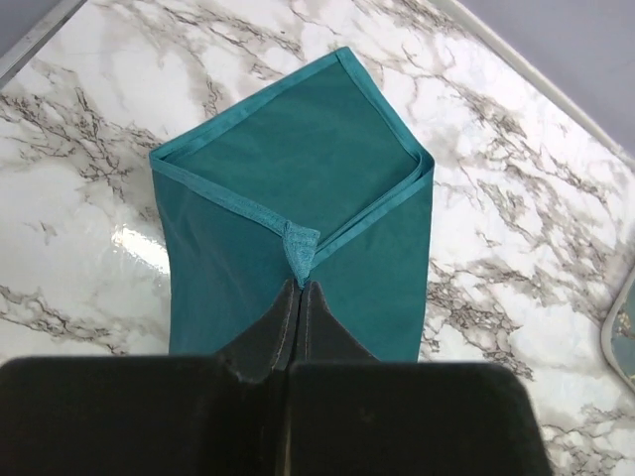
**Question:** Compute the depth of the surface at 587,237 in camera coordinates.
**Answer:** 47.0 centimetres

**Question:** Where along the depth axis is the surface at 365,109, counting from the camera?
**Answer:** 39.2 centimetres

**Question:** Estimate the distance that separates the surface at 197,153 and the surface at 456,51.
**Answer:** 32.4 centimetres

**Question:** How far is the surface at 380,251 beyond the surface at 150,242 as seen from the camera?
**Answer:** 6.3 centimetres

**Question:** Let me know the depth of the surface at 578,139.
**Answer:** 49.3 centimetres

